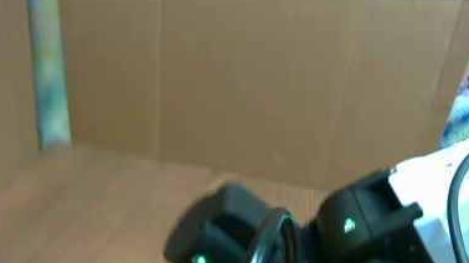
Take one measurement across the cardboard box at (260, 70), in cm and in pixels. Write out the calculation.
Actual span ≈ 80.2 cm
Opposite edges: (66, 70), (462, 70)
Span in pixels = 462 − 66 = 396 px
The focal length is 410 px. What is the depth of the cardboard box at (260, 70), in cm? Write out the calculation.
Distance = focal length × actual span / span in pixels = 410 × 80.2 / 396 = 83.0 cm
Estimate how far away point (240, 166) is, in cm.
91.2
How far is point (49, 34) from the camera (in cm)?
82.1
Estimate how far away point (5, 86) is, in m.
0.74
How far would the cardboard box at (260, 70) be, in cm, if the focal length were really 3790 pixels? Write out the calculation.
Distance = focal length × actual span / span in pixels = 3790 × 80.2 / 396 = 767.6 cm
